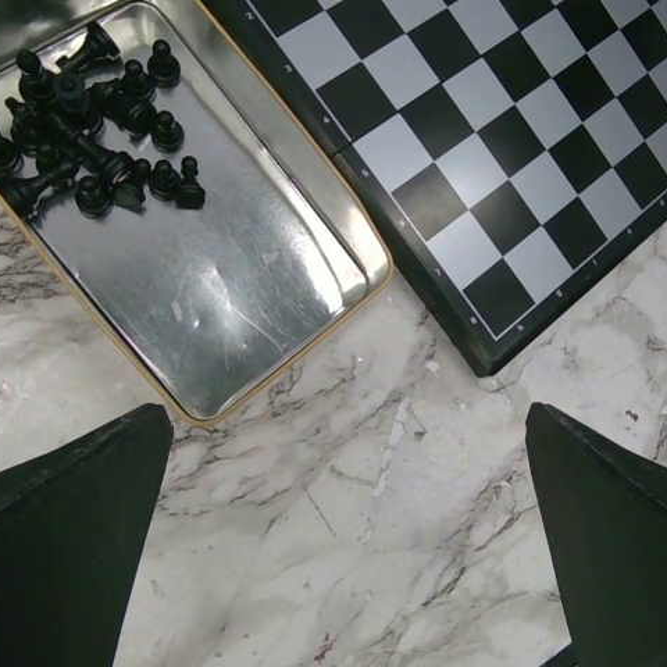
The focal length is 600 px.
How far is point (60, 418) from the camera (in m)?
0.275
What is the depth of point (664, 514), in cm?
8.0
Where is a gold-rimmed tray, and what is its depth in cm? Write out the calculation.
Pixel: (224, 278)
Edge pixels: (40, 249), (256, 72)
Span in the image = √((256 - 40)² + (249 - 72)²) = 279 px
Actual span ≈ 13.0 cm
Depth = focal length × actual span / span in the image = 600 × 13.0 / 279 = 28.0 cm
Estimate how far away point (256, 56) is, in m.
0.302
